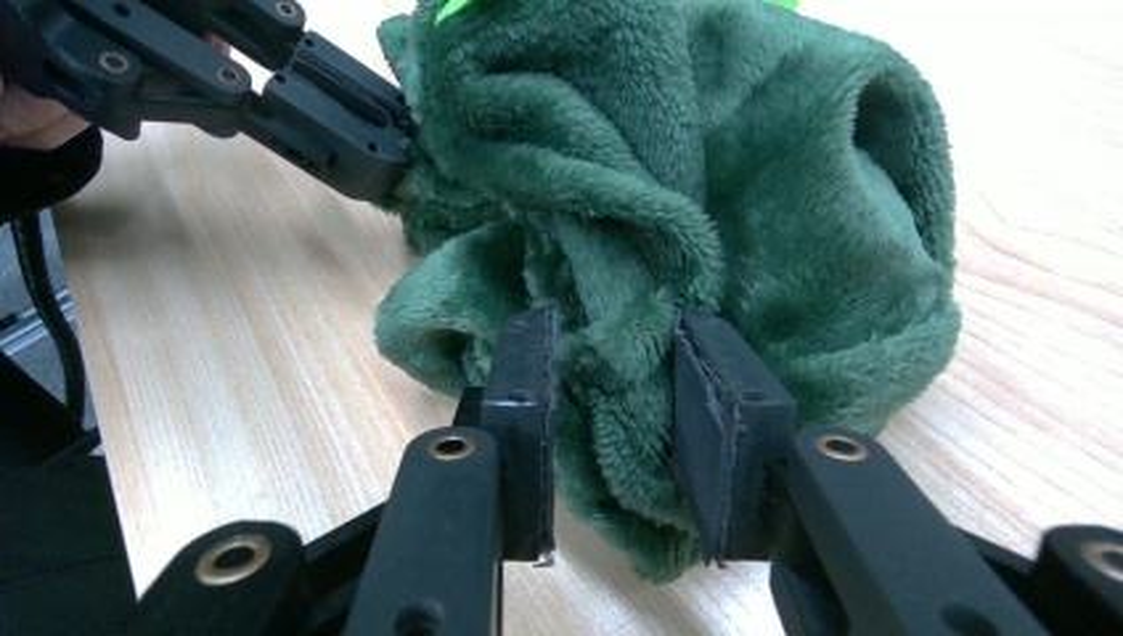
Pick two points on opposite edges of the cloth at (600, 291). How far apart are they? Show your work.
Actual span ~ 10.1 cm
Opposite edges: (390, 291), (952, 291)
Span in pixels = 952 - 390 = 562 px
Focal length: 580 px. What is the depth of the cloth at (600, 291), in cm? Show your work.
Distance = focal length * actual span / span in pixels = 580 * 10.1 / 562 = 10.4 cm
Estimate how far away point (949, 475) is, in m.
0.13
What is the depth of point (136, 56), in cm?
12.8
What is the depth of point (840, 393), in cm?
9.1
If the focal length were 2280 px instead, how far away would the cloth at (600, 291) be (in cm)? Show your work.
Distance = focal length * actual span / span in pixels = 2280 * 10.1 / 562 = 41.0 cm
